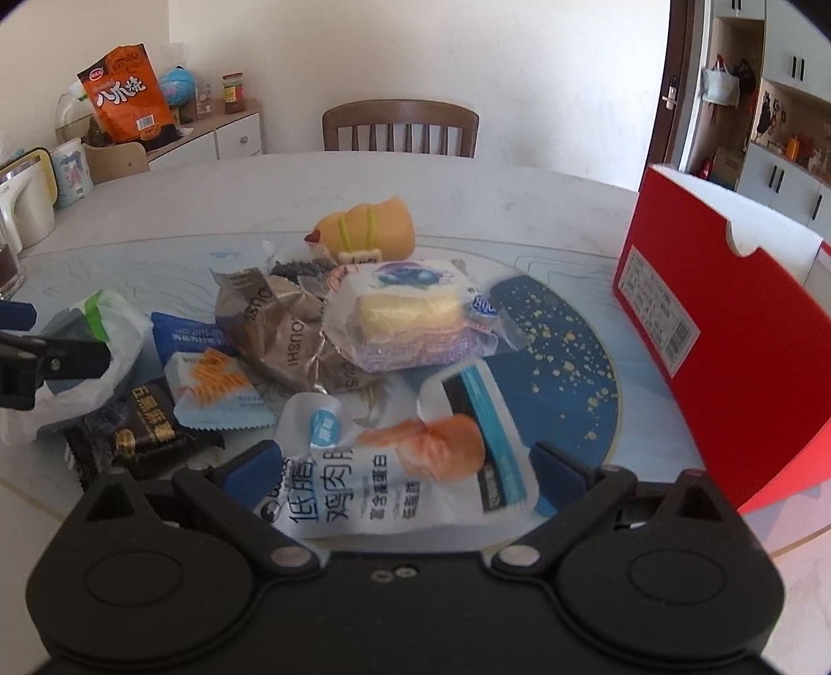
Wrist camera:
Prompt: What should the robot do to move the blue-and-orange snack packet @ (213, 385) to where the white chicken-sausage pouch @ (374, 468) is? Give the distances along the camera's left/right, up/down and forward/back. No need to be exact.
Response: right: 0.08 m, down: 0.03 m, back: 0.02 m

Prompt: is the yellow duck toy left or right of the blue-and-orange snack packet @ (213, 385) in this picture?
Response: right

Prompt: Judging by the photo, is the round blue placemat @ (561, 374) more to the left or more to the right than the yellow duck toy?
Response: right

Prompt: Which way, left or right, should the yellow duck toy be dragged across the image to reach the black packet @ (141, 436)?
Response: left

